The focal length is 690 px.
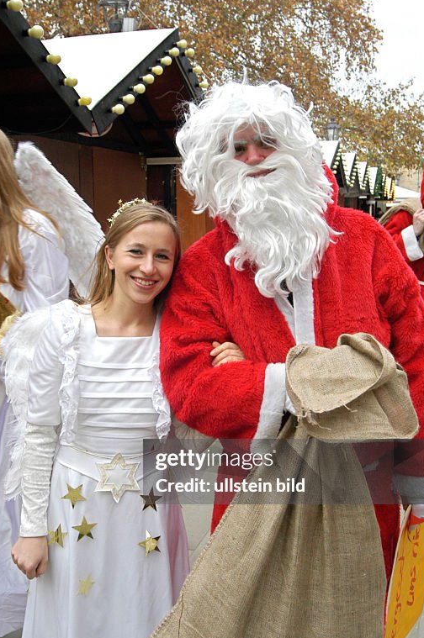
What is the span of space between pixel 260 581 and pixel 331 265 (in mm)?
785

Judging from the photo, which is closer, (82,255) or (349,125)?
(82,255)

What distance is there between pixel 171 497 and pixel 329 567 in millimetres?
593

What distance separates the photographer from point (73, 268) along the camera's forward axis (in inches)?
107

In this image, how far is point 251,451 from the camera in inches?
65.3

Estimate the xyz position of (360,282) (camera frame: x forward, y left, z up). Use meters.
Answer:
(1.76, -0.38, 0.09)

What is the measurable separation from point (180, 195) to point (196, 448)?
6.17 meters

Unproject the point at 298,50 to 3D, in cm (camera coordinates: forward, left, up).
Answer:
(1880, -233, 724)

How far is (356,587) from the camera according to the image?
1518 millimetres

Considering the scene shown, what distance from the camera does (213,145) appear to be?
5.87ft

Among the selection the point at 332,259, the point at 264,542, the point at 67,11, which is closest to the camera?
the point at 264,542

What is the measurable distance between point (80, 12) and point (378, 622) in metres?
17.3

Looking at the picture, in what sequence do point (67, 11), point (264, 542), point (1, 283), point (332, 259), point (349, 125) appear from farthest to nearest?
1. point (349, 125)
2. point (67, 11)
3. point (1, 283)
4. point (332, 259)
5. point (264, 542)

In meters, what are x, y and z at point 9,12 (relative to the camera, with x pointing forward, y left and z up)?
(3.72, 1.09, 1.65)

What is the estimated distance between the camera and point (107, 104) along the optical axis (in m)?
4.79

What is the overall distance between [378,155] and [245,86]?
21108 millimetres

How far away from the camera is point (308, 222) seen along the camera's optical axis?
68.9 inches

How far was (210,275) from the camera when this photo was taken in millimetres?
1838

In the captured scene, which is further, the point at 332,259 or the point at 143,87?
the point at 143,87

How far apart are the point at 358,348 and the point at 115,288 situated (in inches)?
29.5

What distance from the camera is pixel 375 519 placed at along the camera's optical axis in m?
1.59

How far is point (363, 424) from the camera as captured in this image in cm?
144

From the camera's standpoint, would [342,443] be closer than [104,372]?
Yes
